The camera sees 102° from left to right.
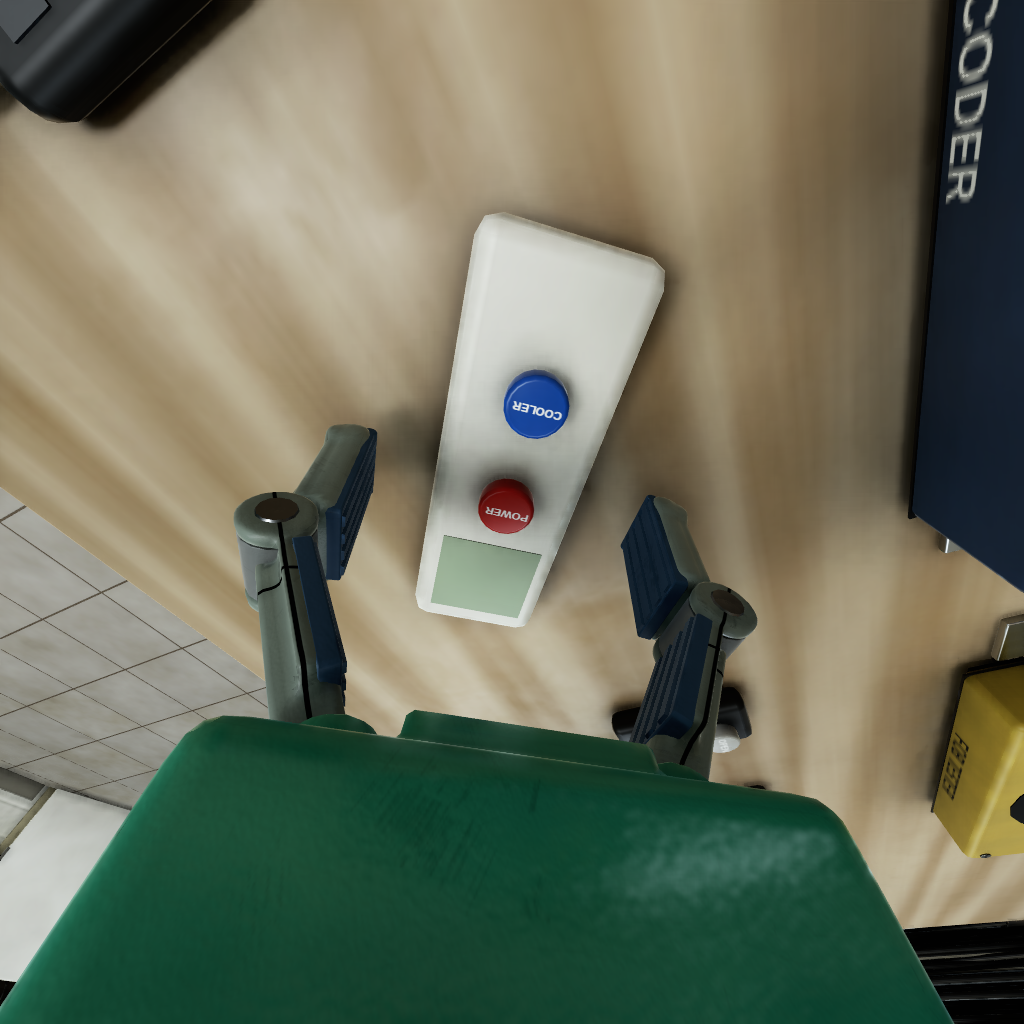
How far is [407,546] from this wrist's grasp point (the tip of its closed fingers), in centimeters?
6.4

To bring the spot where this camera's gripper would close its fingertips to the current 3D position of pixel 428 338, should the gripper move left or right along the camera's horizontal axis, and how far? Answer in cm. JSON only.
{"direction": "left", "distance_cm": 2.5}

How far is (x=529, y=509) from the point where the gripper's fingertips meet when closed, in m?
0.007

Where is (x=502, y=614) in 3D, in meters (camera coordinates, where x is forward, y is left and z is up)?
(0.167, 0.004, -0.042)

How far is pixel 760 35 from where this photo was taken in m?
0.09

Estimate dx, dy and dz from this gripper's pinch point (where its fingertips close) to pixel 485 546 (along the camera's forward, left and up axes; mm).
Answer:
(20, 9, -14)

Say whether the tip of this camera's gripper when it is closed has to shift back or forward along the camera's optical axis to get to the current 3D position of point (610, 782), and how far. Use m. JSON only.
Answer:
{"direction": "back", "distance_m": 0.085}

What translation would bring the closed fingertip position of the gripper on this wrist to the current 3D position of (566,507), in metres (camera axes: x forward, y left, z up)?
(0.011, -0.019, -0.001)

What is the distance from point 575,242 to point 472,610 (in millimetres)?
129

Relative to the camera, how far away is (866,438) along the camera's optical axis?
0.463 ft

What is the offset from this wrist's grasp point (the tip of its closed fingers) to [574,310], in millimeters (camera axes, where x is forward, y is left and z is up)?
(-23, -17, 49)

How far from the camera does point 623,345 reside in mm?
108

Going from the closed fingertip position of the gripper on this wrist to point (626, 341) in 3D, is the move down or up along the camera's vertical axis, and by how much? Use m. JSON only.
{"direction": "up", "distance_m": 0.043}

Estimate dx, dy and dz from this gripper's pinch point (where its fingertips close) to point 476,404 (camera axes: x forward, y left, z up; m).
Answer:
(-0.009, 0.009, 0.029)

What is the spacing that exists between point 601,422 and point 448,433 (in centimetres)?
4.6

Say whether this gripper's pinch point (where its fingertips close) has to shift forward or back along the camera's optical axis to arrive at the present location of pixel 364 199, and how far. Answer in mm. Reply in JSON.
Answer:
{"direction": "back", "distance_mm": 21}

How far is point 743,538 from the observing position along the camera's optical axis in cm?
16.6

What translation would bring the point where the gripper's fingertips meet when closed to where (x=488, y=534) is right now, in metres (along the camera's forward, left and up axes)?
(0.018, 0.007, -0.010)

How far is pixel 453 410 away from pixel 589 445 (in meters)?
0.04

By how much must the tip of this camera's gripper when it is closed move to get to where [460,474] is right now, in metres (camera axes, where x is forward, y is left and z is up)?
(0.004, 0.016, 0.010)
